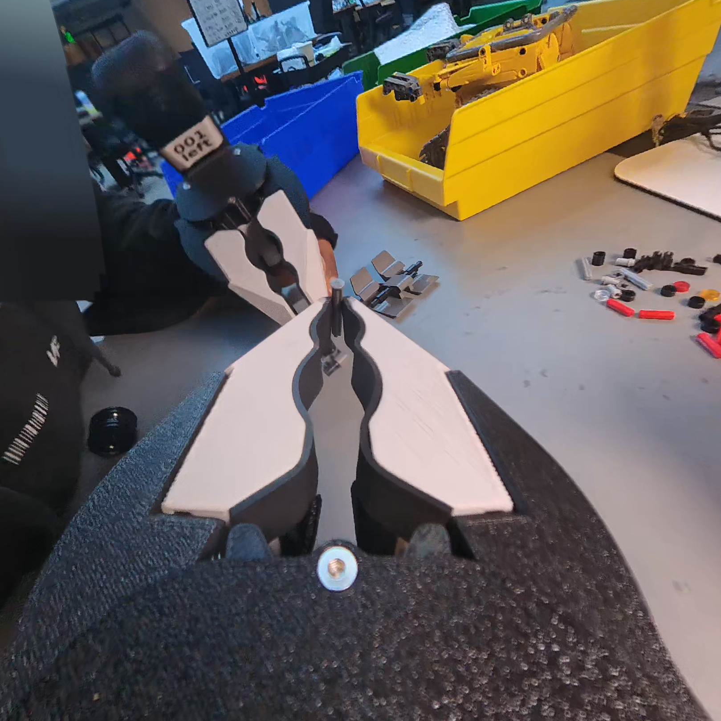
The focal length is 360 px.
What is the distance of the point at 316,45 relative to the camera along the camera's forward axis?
1.89 metres

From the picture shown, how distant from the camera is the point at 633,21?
1.205ft

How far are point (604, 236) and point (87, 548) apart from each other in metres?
0.35

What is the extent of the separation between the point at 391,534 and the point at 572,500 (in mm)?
128

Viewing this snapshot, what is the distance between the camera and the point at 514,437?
80 mm

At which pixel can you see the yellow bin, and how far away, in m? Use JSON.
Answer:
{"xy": [516, 149], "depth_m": 0.320}

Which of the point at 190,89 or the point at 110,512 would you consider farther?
the point at 190,89

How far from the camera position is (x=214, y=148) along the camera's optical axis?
24.4 centimetres

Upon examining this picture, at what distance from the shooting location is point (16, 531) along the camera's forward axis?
0.691 ft

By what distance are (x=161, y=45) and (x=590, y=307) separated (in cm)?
29.2

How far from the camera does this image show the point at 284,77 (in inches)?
76.47

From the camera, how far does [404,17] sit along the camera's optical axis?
108.26 inches

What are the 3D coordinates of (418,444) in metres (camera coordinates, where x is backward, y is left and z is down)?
(-0.077, -0.012, 0.017)

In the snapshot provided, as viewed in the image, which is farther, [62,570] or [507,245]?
[507,245]

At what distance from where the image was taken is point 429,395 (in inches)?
3.53

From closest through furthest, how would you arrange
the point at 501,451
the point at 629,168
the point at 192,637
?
the point at 192,637 < the point at 501,451 < the point at 629,168

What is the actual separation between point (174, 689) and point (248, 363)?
0.218 ft

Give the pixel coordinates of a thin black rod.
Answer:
(335, 316)

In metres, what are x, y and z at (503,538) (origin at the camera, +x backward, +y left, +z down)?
(-0.063, -0.023, 0.029)
